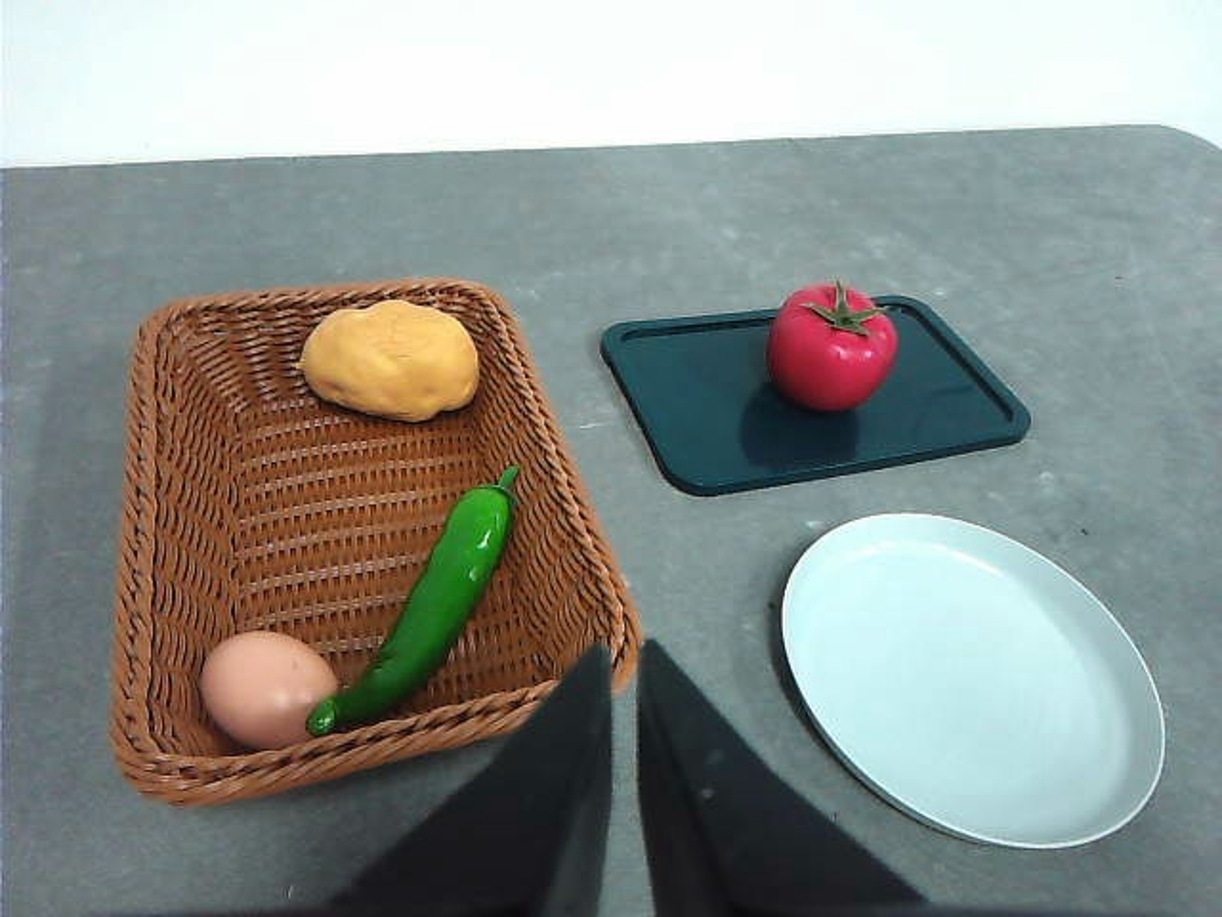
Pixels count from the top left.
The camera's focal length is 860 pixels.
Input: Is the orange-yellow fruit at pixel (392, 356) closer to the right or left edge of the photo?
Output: left
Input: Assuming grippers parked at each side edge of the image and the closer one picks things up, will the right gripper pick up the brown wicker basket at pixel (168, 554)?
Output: no
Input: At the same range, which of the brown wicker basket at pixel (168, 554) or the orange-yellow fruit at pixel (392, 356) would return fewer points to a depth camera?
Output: the orange-yellow fruit
